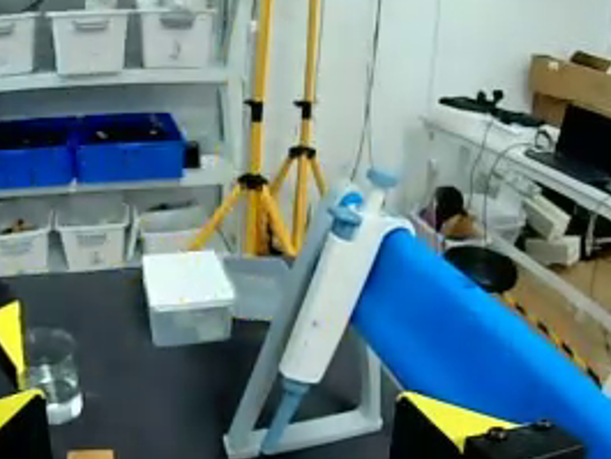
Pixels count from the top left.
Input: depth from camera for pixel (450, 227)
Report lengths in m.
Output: 2.299 m
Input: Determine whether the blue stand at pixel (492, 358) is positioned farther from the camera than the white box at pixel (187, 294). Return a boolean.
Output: false
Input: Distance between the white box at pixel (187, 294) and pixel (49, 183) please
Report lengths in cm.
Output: 135.6 cm
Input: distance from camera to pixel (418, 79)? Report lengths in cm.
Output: 269.5 cm
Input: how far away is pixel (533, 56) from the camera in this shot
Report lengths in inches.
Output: 112.8 in
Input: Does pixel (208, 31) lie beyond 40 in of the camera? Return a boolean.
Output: true
